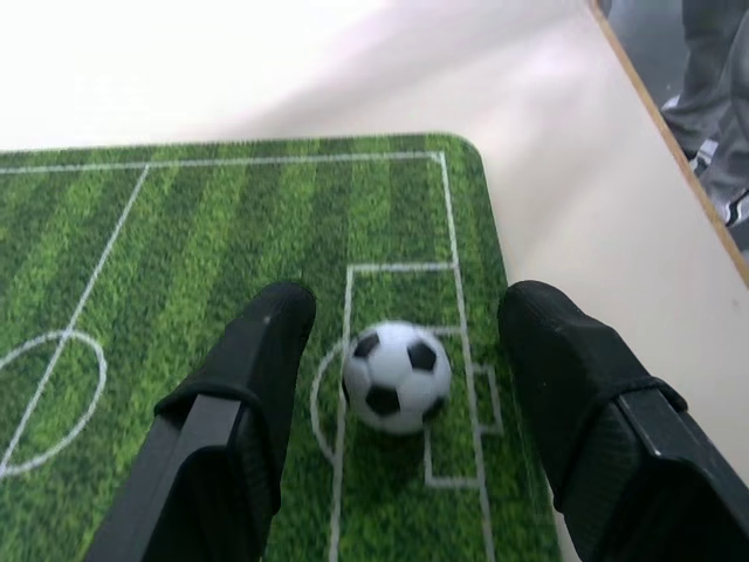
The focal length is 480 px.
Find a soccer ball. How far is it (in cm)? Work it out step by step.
Pixel: (396, 365)
Edges: (383, 430), (410, 323)
Size in the image = √((410 − 383)² + (430 − 323)²) = 110 px
Real size ≈ 2.2 cm
Distance = focal length × real size / size in the image = 480 × 2.2 / 110 = 9.6 cm
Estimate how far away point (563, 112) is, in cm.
17.5
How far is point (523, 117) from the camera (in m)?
0.18
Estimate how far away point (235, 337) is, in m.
0.08
